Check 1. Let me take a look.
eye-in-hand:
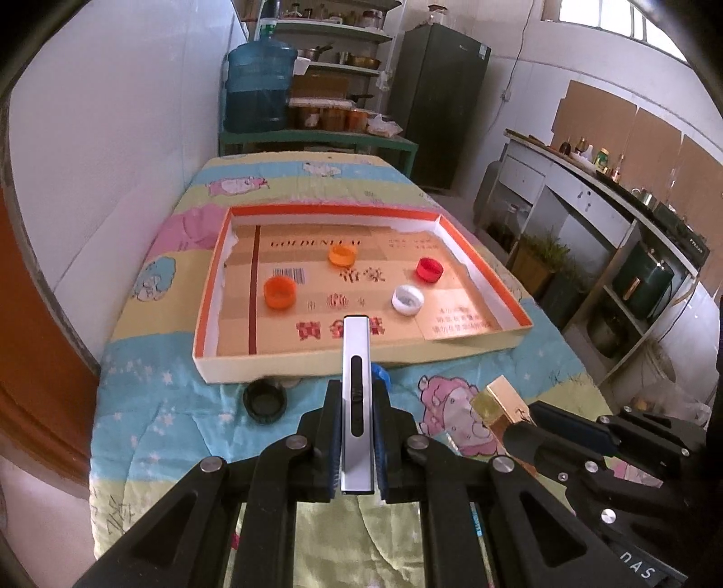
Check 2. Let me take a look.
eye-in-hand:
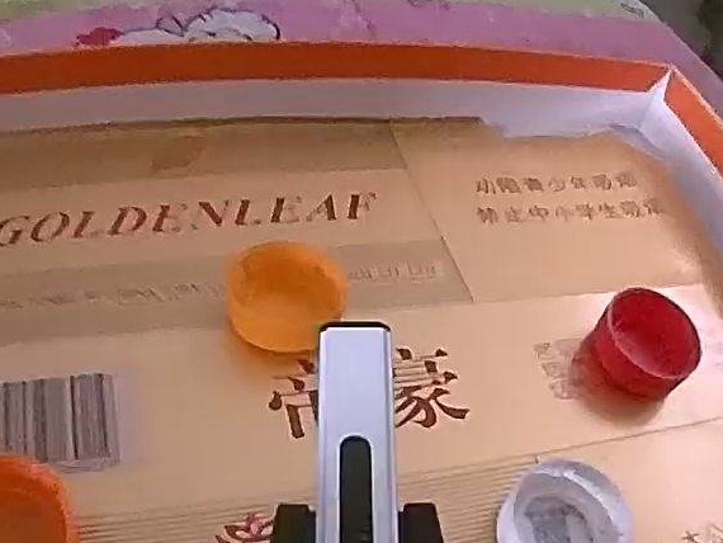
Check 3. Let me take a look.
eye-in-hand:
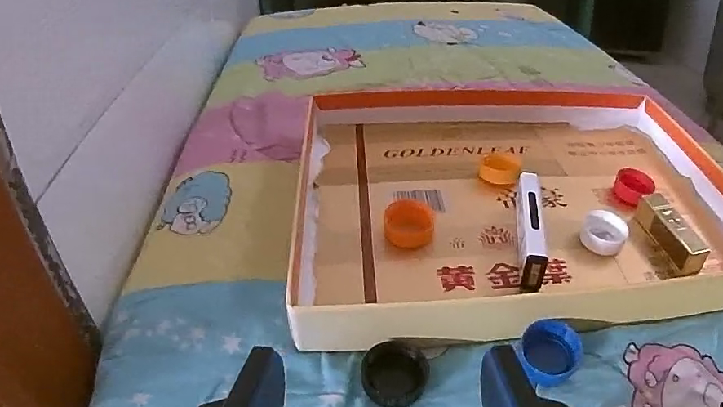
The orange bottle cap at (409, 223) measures 3.1 cm across.
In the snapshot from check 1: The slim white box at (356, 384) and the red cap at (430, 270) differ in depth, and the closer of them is the slim white box.
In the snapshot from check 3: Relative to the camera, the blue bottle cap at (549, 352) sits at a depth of 22.9 cm.
